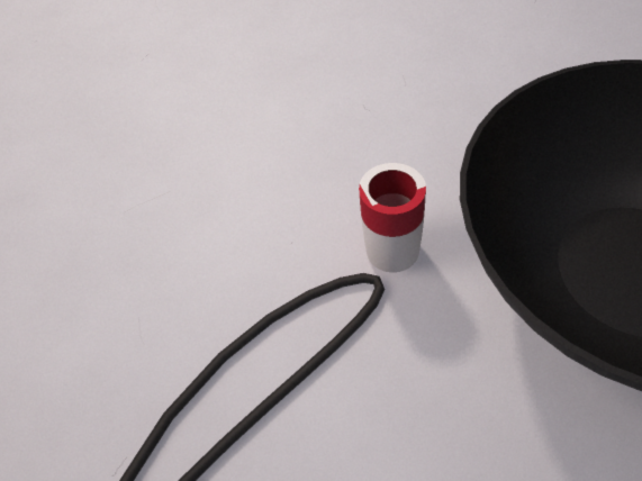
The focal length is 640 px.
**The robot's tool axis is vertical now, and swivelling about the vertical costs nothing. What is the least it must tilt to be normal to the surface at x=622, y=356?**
approx. 36°

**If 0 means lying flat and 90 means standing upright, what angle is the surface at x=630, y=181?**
approx. 37°

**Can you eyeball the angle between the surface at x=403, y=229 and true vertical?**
approx. 1°

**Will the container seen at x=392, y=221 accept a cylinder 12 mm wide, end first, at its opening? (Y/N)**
Y

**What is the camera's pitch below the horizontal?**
approx. 54°

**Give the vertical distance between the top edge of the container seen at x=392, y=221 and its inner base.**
approx. 47 mm

